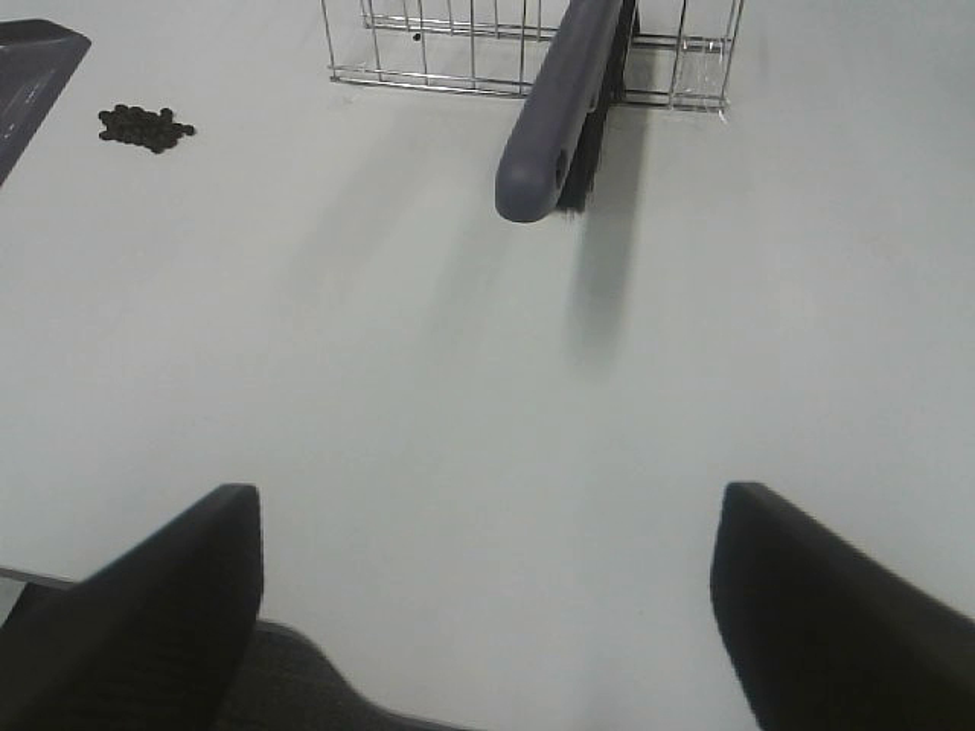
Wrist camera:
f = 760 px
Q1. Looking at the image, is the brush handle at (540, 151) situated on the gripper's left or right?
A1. right

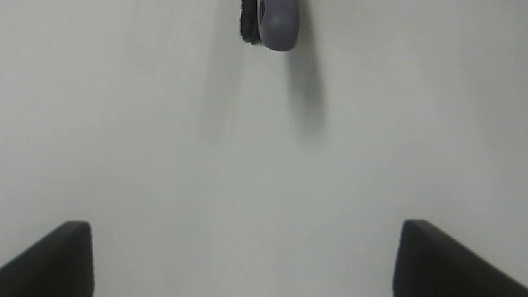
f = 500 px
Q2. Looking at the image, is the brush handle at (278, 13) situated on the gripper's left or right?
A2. right

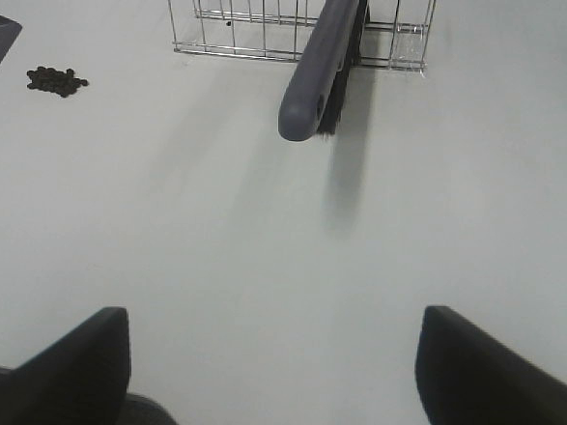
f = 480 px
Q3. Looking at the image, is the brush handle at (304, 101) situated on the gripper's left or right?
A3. right

